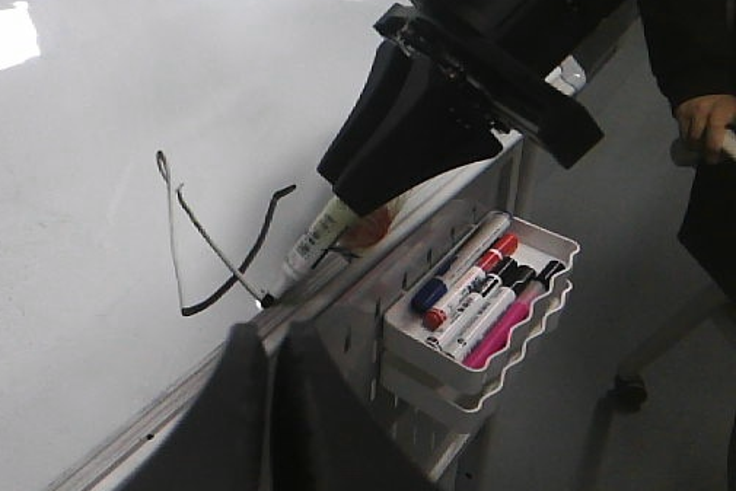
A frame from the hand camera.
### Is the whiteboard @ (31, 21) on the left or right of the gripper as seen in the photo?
left

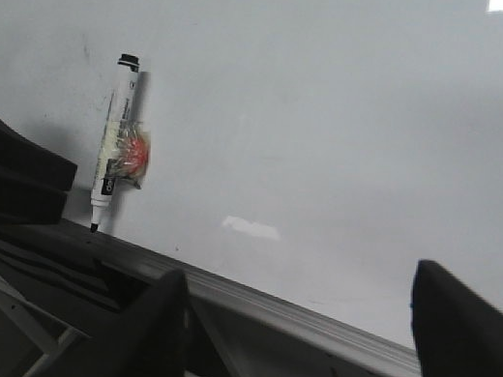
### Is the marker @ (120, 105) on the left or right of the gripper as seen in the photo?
left

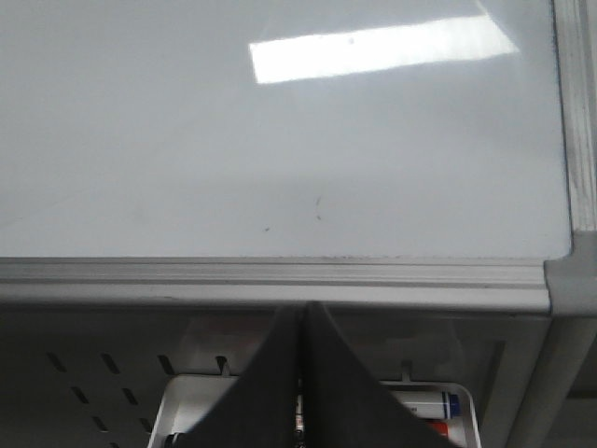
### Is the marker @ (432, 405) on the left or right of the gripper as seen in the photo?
right

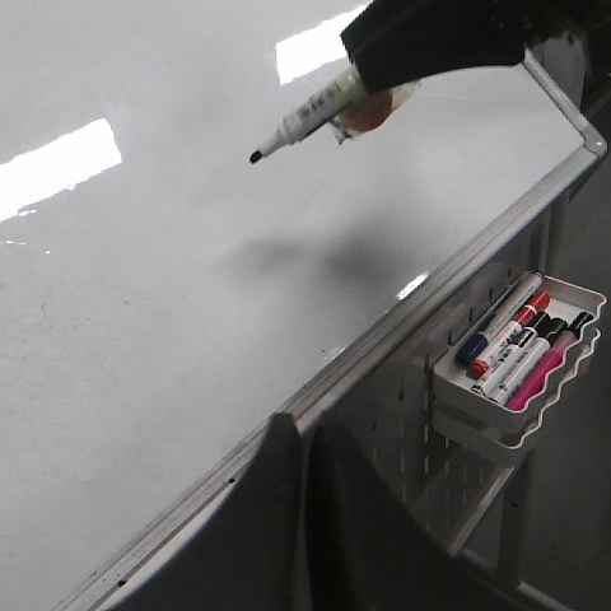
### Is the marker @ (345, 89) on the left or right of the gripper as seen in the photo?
right

